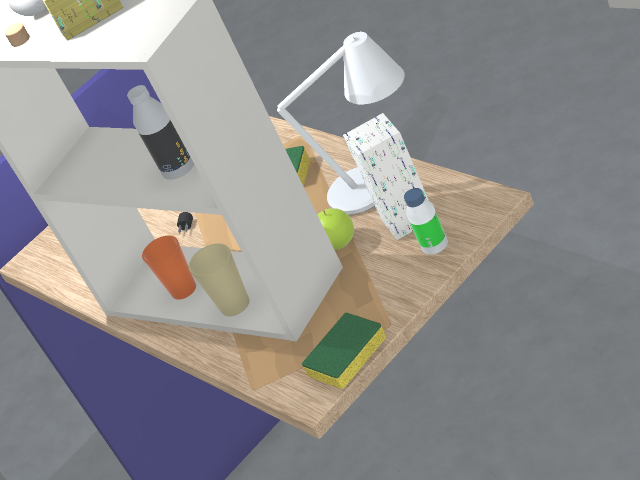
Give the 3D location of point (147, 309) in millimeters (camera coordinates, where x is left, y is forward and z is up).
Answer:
(287, 2537, -116)

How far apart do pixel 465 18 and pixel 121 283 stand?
6.689ft

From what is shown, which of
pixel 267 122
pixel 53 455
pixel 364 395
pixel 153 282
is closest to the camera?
pixel 267 122

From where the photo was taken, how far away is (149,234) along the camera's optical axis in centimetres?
264.5

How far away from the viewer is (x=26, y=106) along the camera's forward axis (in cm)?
238.3

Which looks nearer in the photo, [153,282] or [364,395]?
[153,282]

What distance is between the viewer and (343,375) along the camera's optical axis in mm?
2239

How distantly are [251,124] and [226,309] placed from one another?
1.148 feet

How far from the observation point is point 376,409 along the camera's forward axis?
333.9cm

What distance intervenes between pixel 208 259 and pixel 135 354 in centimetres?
70.5

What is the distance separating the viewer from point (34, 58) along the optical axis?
2155 millimetres

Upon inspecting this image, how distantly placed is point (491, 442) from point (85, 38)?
140.4 cm

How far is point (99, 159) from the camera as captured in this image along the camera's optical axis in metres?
2.416

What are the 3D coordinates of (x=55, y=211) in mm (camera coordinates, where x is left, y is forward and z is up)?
(425, 2453, 46)

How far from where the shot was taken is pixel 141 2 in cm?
216.1

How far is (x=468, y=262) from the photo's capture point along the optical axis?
2.364 metres

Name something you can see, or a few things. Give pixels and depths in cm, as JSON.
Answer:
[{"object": "cylinder", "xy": [17, 34], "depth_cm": 218.8}]

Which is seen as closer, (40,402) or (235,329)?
(235,329)
